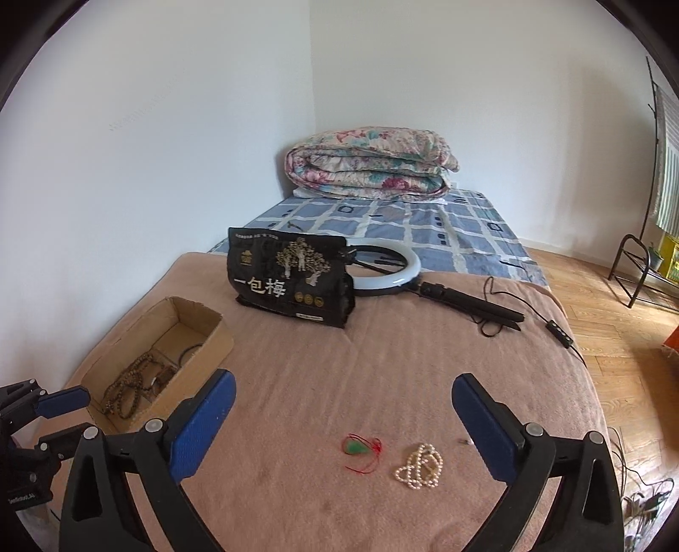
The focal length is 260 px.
(1) From the camera, how far is the surface at (549, 185)? No need to be exact.
Solution: 44 inches
(2) From the camera, how far is the surface at (543, 365)? No need to be exact.
Solution: 13 inches
(3) From the camera, how far is the folded quilt at (369, 169)? No need to be exact.
Solution: 39 inches
(4) From the camera, how far is the surface at (245, 199)? No need to be exact.
Solution: 35 inches
(5) From the camera, how far is the surface at (197, 122)? No need to be exact.
Solution: 22 inches
